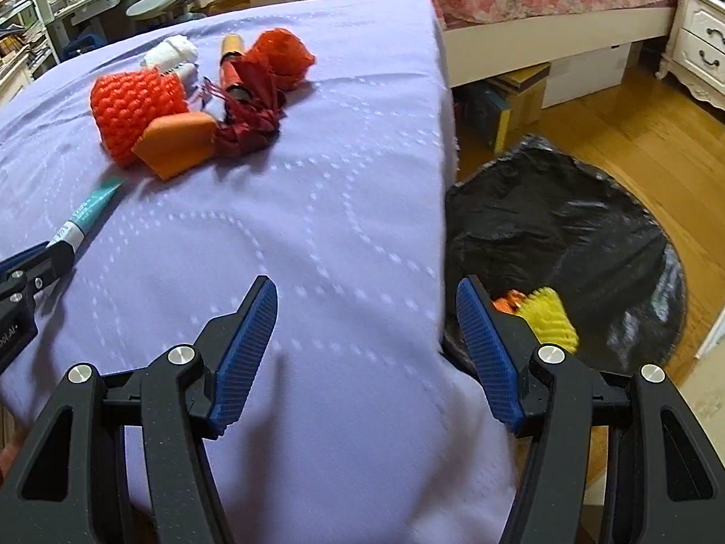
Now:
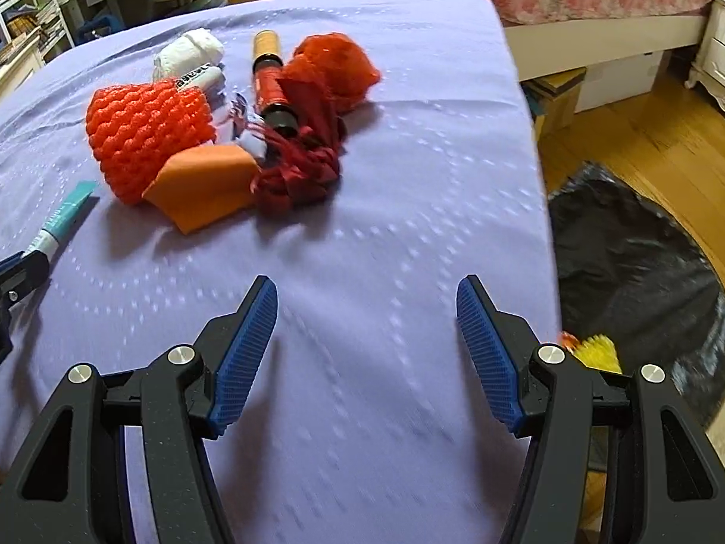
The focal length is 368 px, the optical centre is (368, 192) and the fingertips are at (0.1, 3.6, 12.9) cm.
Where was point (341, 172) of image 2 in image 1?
[280, 127]
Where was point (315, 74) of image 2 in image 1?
[261, 58]
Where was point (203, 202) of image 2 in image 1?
[177, 156]
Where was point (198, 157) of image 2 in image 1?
[174, 119]
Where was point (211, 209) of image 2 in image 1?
[183, 161]
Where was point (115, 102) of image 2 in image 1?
[113, 84]
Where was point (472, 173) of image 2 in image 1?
[380, 122]
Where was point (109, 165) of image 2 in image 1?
[107, 130]
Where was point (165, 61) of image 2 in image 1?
[149, 62]
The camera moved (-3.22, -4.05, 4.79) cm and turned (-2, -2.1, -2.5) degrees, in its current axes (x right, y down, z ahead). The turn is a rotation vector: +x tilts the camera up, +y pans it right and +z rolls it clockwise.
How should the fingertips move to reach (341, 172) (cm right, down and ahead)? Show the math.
Match in image 1: (280, 127)
Lens distortion: small
With the camera's turn undone = (280, 127) rotated by (2, 2.1, 2.5) degrees = (297, 111)
Disparity in y = 111 − 172 = -61 px
Pixels from centre = 111 − 192 = -81 px
Depth = (focal length × move down − pixels from centre × move ahead) ÷ disparity = (368 × (-4.05) − (-81) × 4.79) ÷ (-61) = (-1490.4 − (-387.99)) ÷ (-61) = -1102.41 ÷ (-61) = 18.1 cm
Right of the camera = (x − centre x) × depth ÷ focal length = (341 − 368) × 18.1 ÷ 368 = -1.3 cm
Down from the camera = (y − centre y) × depth ÷ focal length = (172 − 192) × 18.1 ÷ 368 = -1.0 cm
Offset = (right, down, depth) − fingertips = (-1.3, -1.0, 18.1) − (0.1, 3.6, 12.9) = (-1.4, -4.6, 5.2) cm
Between the fingers? no
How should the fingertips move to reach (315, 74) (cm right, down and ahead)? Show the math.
Match in image 1: (261, 58)
Lens distortion: too large to triangulate
Estimated depth ≈ 18.9 cm
Right of the camera ≈ -2.8 cm
Down from the camera ≈ -6.3 cm
Offset = (right, down, depth) − fingertips = (-2.8, -6.3, 18.9) − (0.1, 3.6, 12.9) = (-2.9, -9.9, 6.0) cm
Between the fingers? no
